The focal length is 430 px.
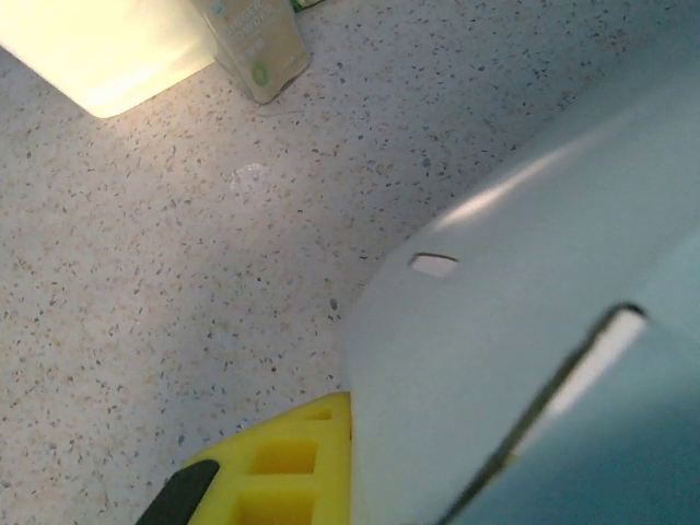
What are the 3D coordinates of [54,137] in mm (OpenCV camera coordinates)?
(-195, -82, 278)

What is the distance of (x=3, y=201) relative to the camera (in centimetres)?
26.9

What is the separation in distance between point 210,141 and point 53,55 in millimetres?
89

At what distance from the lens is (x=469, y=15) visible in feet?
0.786

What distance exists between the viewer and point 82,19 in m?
0.211

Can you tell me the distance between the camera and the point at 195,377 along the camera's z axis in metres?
0.206

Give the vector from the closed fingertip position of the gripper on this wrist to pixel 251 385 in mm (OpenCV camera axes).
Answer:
(-48, 24, 106)

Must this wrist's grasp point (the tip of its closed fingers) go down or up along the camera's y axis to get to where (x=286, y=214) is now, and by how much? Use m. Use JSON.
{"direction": "up", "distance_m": 0.059}

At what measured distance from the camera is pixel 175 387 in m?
0.206

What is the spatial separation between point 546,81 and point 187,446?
252 mm

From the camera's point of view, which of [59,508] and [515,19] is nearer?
[59,508]

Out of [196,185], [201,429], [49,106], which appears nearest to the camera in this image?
[201,429]

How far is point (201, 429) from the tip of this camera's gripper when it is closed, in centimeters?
13.3

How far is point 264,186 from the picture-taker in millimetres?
232

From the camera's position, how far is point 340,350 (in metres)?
0.196

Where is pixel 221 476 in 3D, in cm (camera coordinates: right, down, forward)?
(-1.8, 3.0, 5.9)

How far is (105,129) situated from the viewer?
270 millimetres

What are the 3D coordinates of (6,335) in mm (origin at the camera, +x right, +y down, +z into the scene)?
(-193, 41, 237)

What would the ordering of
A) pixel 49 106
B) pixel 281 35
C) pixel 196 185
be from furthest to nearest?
1. pixel 49 106
2. pixel 196 185
3. pixel 281 35

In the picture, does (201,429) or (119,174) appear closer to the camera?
(201,429)

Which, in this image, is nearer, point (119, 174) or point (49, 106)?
point (119, 174)

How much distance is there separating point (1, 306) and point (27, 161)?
9.8 cm

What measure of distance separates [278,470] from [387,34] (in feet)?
0.804

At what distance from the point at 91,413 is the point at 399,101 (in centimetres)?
22.7

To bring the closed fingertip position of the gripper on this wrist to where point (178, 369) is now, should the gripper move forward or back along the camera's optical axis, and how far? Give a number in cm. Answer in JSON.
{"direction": "forward", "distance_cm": 11.6}

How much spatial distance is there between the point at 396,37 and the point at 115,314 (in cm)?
22.0

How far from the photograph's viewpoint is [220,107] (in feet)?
0.839
